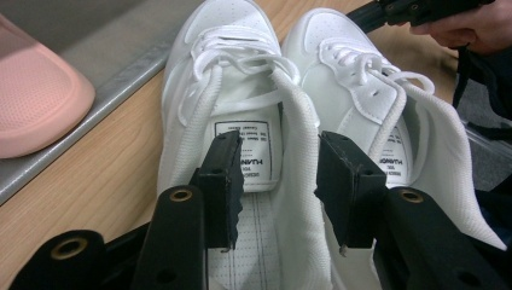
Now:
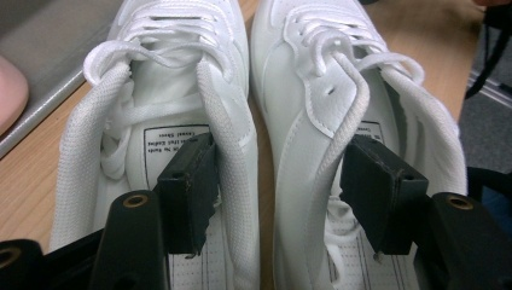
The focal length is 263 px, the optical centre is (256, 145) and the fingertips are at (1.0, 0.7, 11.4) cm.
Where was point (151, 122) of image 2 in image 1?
[222, 117]
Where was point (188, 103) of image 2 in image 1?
[255, 102]
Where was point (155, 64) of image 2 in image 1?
[228, 71]
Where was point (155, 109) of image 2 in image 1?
[228, 106]
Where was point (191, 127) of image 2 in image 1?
[253, 122]
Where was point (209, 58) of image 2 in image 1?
[279, 67]
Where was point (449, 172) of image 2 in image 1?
[459, 156]
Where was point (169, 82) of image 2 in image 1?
[234, 87]
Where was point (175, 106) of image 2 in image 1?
[245, 105]
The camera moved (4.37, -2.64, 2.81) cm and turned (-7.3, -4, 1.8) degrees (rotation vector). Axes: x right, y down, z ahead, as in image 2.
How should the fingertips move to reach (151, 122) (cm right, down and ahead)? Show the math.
In image 1: (222, 117)
Lens distortion: small
Without the rotation = (222, 117) rotated by (7.3, 4, -1.8) degrees = (239, 84)
Parallax in x = 239 - 151 = 88 px
Pixels from centre = 239 - 256 = -17 px
Depth = (focal length * move right - pixels from centre * move ahead) / parallax = (263 * 4.37 - (-17) * 2.81) / 88 = (1149.31 - (-47.77)) / 88 = 1197.08 / 88 = 13.6 cm
Right of the camera = (x - centre x) * depth / focal length = (151 - 256) * 13.6 / 263 = -5.4 cm
Down from the camera = (y - centre y) * depth / focal length = (122 - 145) * 13.6 / 263 = -1.2 cm
From the fingertips = (right, down, depth) - fingertips = (-5.4, -1.2, 13.6) - (1.0, 0.7, 11.4) = (-6.4, -1.9, 2.2) cm
Between the fingers? no
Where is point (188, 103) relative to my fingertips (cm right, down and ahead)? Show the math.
In image 1: (255, 102)
Lens distortion: small
Without the rotation = (255, 102) rotated by (7.3, 4, -1.8) degrees = (272, 66)
Parallax in x = 272 - 188 = 84 px
Pixels from centre = 272 - 256 = 16 px
Depth = (focal length * move right - pixels from centre * move ahead) / parallax = (263 * 4.37 - 16 * 2.81) / 84 = (1149.31 - 44.96) / 84 = 1104.35 / 84 = 13.1 cm
Right of the camera = (x - centre x) * depth / focal length = (188 - 256) * 13.1 / 263 = -3.4 cm
Down from the camera = (y - centre y) * depth / focal length = (103 - 145) * 13.1 / 263 = -2.1 cm
From the fingertips = (right, down, depth) - fingertips = (-3.4, -2.1, 13.1) - (1.0, 0.7, 11.4) = (-4.4, -2.8, 1.7) cm
Between the fingers? no
